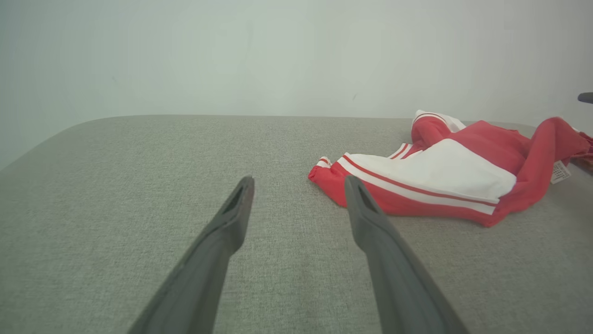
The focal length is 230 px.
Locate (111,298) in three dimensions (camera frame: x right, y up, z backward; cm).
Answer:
(-13.3, -8.7, -15.3)

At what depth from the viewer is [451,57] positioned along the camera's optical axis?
57.3cm

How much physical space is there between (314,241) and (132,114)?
60.0 cm

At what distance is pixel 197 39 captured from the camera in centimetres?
48.9

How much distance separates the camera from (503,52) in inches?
22.73

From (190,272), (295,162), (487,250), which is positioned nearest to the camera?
(190,272)

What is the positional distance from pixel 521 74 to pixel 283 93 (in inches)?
27.62

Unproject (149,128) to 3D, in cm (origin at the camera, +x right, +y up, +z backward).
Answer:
(-23.9, 8.0, -35.6)

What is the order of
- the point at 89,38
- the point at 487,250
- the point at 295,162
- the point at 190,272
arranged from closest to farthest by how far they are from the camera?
1. the point at 190,272
2. the point at 487,250
3. the point at 295,162
4. the point at 89,38

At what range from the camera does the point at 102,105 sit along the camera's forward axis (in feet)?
1.748

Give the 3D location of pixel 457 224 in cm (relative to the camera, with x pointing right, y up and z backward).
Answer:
(16.3, -4.8, -22.2)

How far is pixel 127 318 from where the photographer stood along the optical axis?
0.477 feet

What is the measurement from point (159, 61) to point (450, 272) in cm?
64.9

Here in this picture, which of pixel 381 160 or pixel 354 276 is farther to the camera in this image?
pixel 381 160

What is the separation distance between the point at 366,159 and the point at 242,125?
0.225 metres

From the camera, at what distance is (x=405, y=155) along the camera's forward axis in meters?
0.300

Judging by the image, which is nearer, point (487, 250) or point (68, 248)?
point (68, 248)

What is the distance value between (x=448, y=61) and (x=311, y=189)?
0.605 meters

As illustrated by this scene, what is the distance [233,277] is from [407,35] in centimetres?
64.5

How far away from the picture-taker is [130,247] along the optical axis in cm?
18.2

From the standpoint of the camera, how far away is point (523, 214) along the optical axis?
0.788 feet

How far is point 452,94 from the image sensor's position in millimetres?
629

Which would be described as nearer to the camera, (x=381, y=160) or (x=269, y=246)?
(x=269, y=246)
